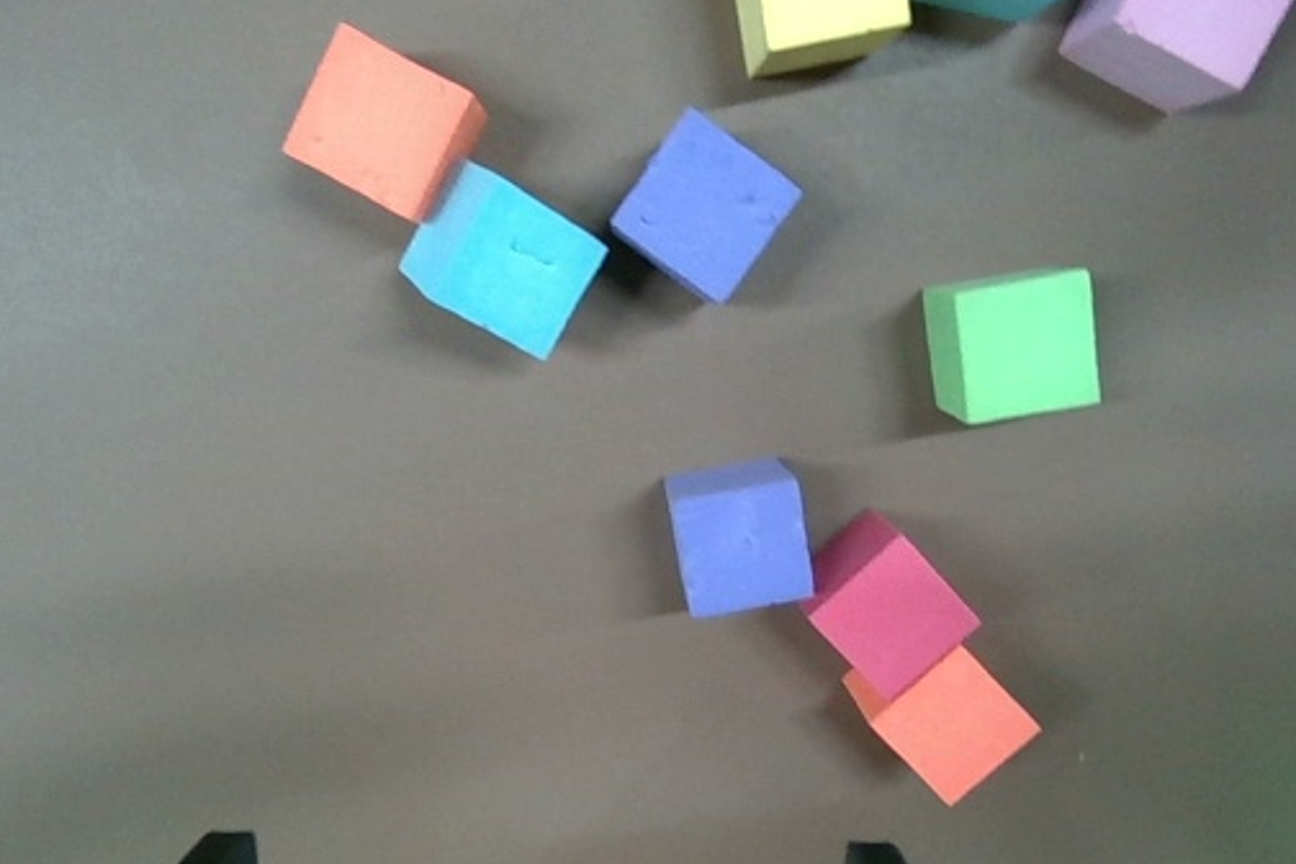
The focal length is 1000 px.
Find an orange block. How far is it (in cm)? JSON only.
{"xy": [381, 124], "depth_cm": 42.0}
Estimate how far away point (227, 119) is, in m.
0.475
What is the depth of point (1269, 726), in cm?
54.3
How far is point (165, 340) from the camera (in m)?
0.499
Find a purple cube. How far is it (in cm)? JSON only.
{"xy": [705, 207], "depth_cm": 42.6}
